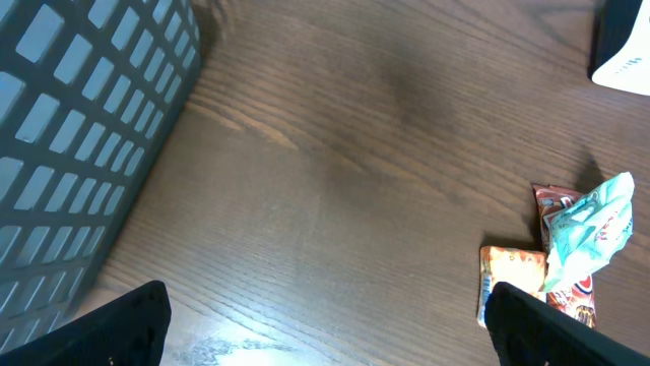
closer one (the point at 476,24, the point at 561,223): point at 561,223
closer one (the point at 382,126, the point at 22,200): point at 22,200
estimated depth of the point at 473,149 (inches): 13.7
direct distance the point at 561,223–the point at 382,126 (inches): 7.6
